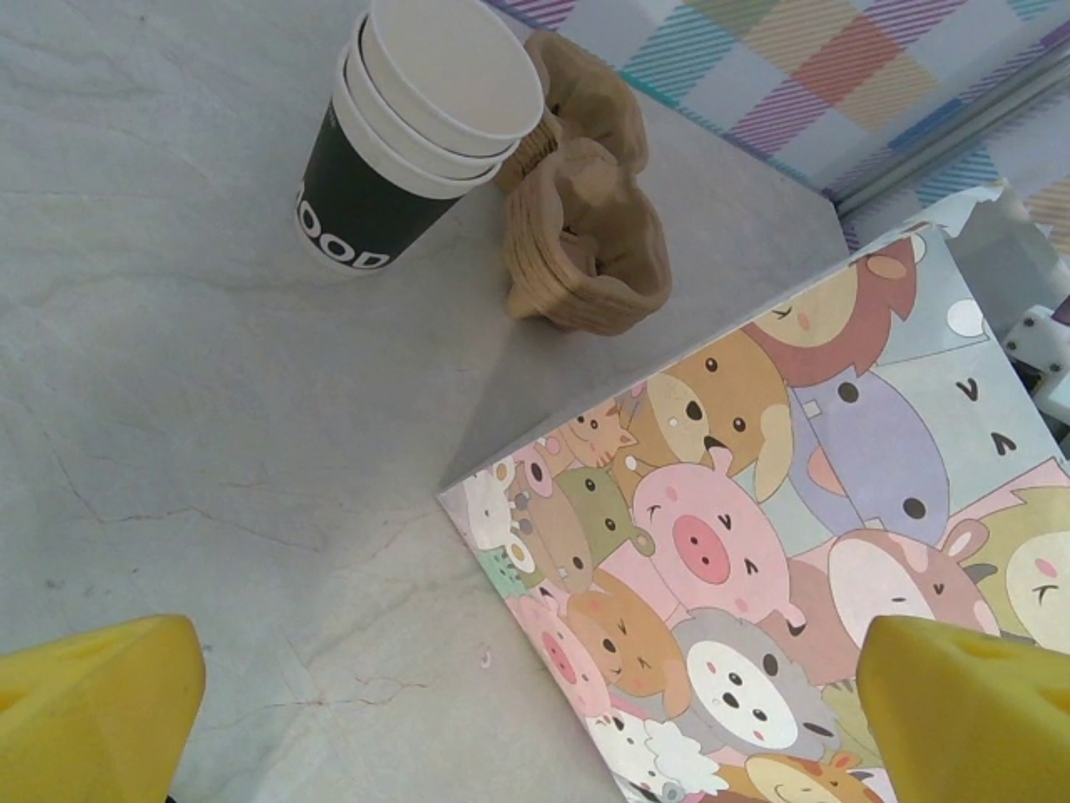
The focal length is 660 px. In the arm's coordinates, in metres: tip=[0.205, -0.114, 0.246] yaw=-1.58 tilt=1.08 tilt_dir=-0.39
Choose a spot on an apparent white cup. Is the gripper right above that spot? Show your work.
Apparent white cup: pixel (455, 74)
Going straight down, the gripper lands at: (188, 725)
Error right in the picture ~ 0.021 m
Error up in the picture ~ 0.246 m
Picture right, in the arm's axes = (cos(yaw), sin(yaw)) = (cos(-1.58), sin(-1.58)) = (-0.009, -1.000)
Picture up, in the arm's axes = (-sin(yaw), cos(yaw)) = (1.000, -0.009)
Move = error right * picture right + error up * picture up = 0.021 * (-0.009, -1.000) + 0.246 * (1.000, -0.009) = (0.246, -0.023) m
New position = tip + move = (0.205, -0.114) + (0.246, -0.023) = (0.451, -0.137) m
Distance to move = sqrt(0.246**2 + (-0.023)**2) = 0.247 m
Lined up (within 0.02 m)? 0.247 >= 0.02, so no
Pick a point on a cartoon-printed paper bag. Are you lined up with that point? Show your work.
Cartoon-printed paper bag: pixel (696, 547)
Going straight down, the gripper lands at: (188, 725)
Error right in the picture ~ 0.126 m
Error up in the picture ~ 0.055 m
Picture right, in the arm's axes = (cos(yaw), sin(yaw)) = (cos(-1.58), sin(-1.58)) = (-0.009, -1.000)
Picture up, in the arm's axes = (-sin(yaw), cos(yaw)) = (1.000, -0.009)
Move = error right * picture right + error up * picture up = 0.126 * (-0.009, -1.000) + 0.055 * (1.000, -0.009) = (0.054, -0.126) m
New position = tip + move = (0.205, -0.114) + (0.054, -0.126) = (0.259, -0.240) m
Distance to move = sqrt(0.054**2 + (-0.126)**2) = 0.137 m
Lined up (within 0.02 m)? 0.137 >= 0.02, so no
